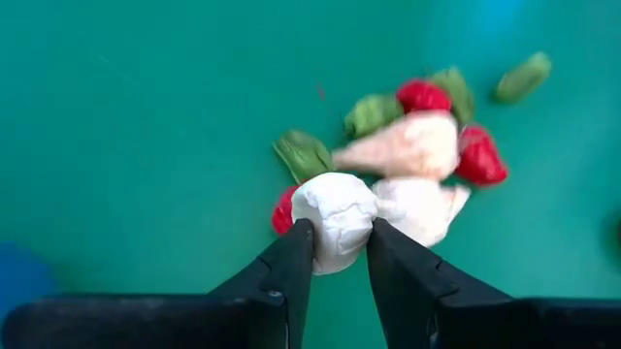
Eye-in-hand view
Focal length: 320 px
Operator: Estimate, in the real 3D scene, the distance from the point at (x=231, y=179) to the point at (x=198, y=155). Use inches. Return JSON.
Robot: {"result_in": 1.0}
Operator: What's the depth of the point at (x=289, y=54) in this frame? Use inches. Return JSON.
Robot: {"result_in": 8.7}
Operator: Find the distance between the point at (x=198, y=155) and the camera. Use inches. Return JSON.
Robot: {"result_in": 7.2}
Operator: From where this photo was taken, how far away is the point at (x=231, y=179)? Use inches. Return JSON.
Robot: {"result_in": 7.1}
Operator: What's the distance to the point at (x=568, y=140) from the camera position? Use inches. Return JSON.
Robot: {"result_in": 9.2}
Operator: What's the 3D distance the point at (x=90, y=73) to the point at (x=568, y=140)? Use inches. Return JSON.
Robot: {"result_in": 13.1}
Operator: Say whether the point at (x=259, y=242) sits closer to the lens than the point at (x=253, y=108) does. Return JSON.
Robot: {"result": true}
